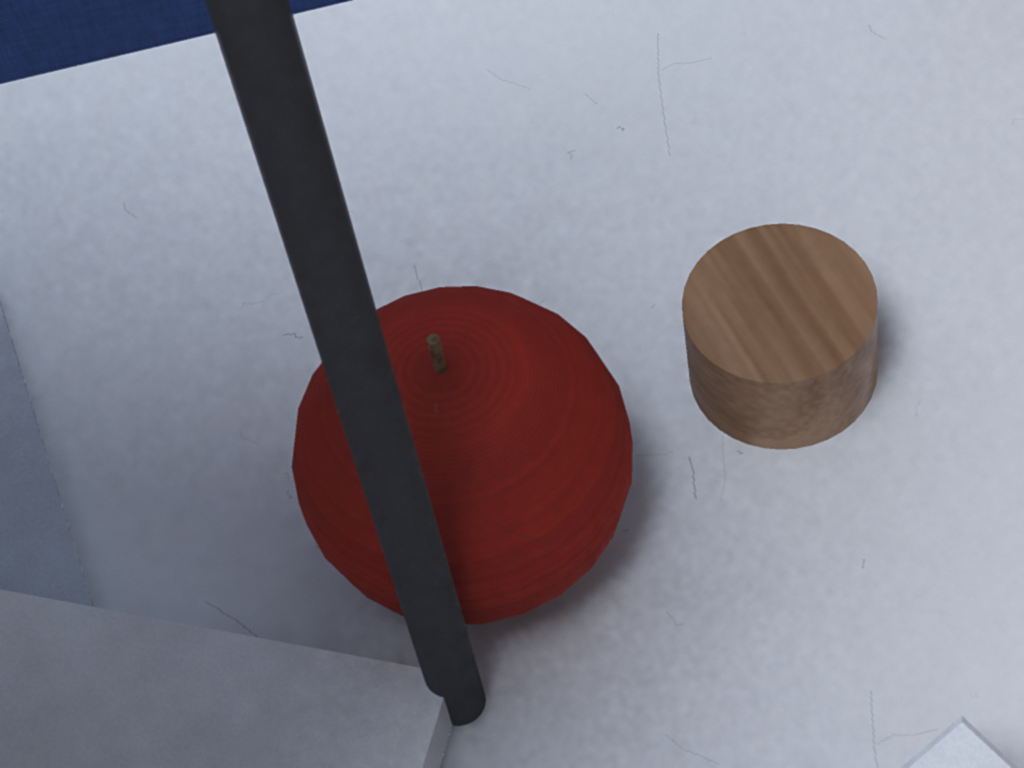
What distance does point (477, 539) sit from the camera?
0.493 metres

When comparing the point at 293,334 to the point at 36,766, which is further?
the point at 293,334

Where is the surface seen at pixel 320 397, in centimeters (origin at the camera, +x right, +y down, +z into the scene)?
(-3.8, 0.3, 50.8)

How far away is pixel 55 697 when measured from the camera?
0.523 m

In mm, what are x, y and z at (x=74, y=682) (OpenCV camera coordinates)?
(-90, 61, 524)

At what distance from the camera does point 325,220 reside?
38.2cm

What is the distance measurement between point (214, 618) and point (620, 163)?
146 millimetres

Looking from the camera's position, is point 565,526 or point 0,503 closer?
point 565,526

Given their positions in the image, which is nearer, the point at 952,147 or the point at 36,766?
the point at 36,766

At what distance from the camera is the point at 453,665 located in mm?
501

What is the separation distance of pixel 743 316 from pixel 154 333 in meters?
0.140

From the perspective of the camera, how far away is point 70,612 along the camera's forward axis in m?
0.534

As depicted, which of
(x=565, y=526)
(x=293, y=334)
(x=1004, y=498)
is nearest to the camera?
(x=565, y=526)

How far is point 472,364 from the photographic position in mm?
497

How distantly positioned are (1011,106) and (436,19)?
5.60 inches

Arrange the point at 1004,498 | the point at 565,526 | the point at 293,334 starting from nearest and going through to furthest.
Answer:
the point at 565,526 → the point at 1004,498 → the point at 293,334

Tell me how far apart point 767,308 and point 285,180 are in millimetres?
191

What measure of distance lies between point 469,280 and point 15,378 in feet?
0.348

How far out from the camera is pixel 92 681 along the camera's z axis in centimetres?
52.4

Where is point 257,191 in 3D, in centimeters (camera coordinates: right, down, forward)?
(-6.1, -4.6, 61.0)

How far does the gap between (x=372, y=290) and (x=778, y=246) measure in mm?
98

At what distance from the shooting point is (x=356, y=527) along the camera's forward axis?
499mm

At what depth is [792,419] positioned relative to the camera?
543 mm
